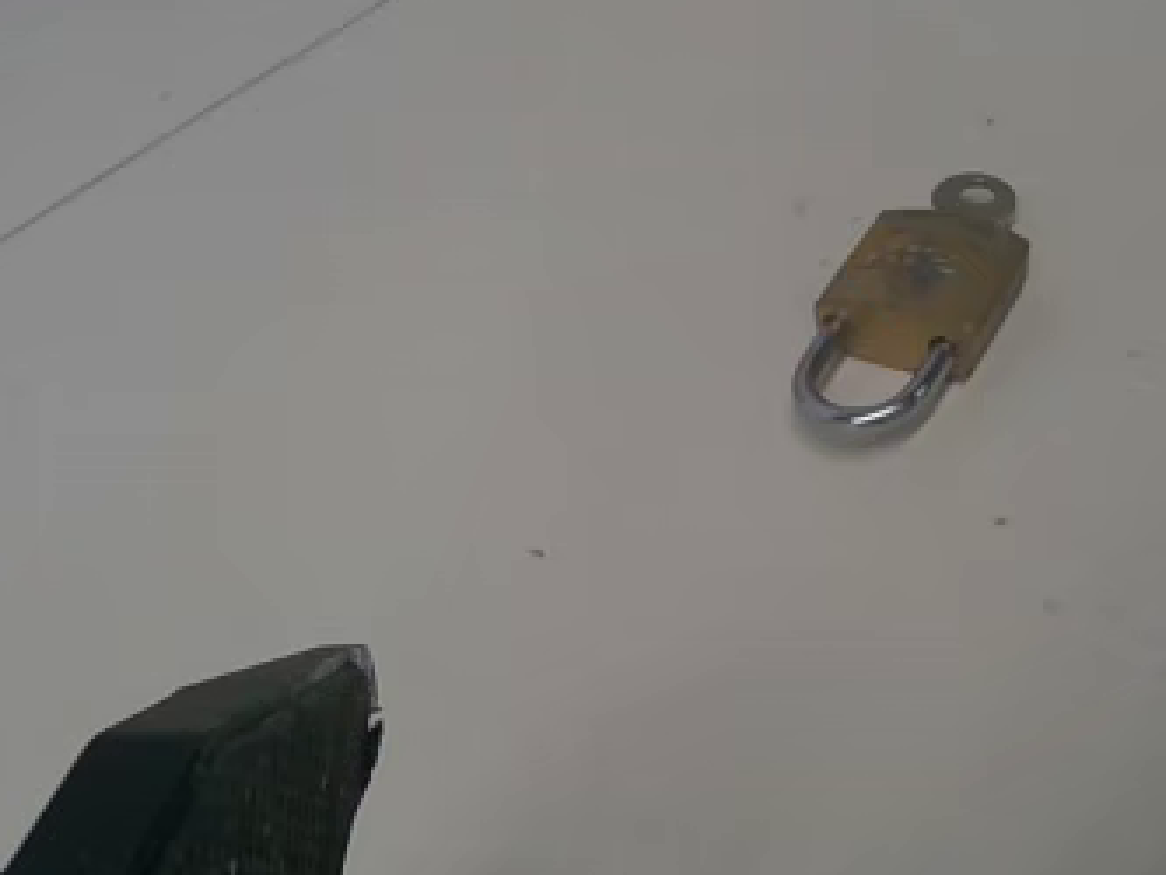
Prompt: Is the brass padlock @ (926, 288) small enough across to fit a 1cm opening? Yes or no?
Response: no

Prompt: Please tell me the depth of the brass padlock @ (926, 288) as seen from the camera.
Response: That's 18.5cm.

